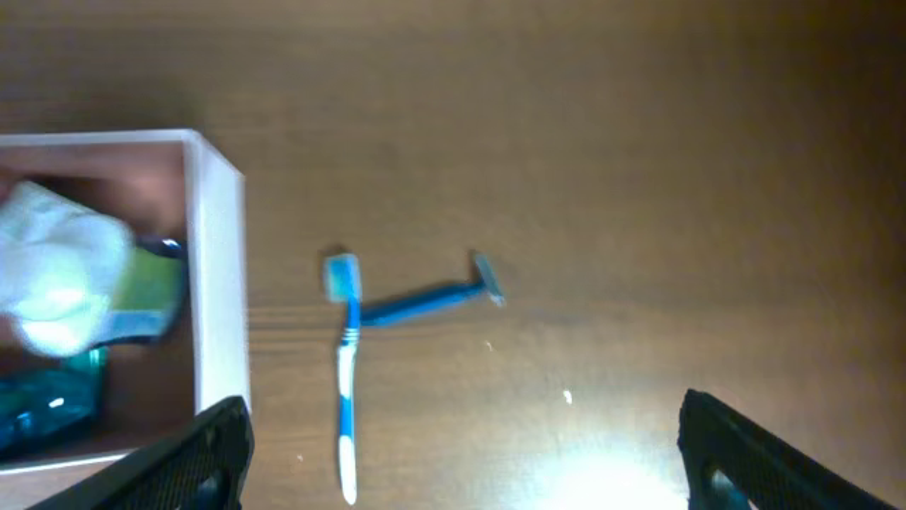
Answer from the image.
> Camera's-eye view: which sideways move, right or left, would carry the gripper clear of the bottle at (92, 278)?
right
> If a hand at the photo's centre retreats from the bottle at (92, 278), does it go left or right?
right
